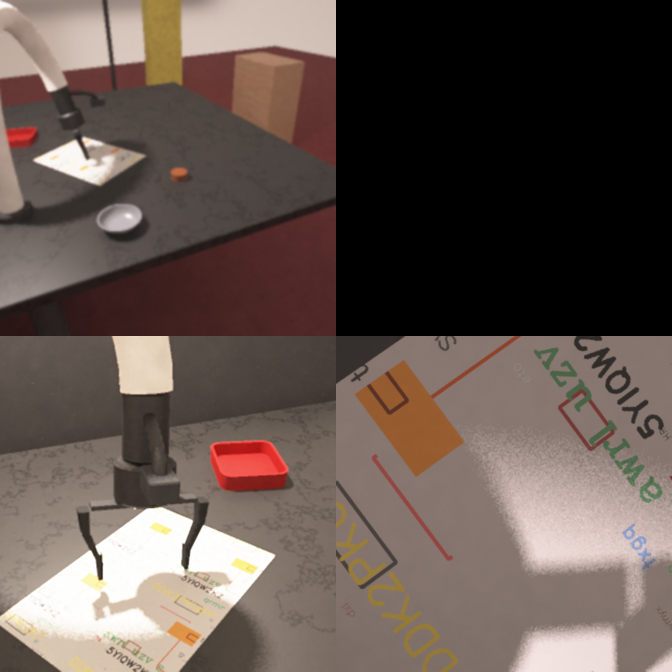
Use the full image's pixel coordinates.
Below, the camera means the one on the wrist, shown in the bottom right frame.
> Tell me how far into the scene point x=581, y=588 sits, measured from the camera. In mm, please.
Estimated at 165 mm.
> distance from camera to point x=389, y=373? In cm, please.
It's about 16.2 cm away.
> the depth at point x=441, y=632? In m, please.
0.160 m from the camera.
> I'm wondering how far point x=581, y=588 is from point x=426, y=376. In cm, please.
Best guess: 8.9 cm.
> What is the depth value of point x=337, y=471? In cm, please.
About 15.9 cm from the camera.
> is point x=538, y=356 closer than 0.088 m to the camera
no
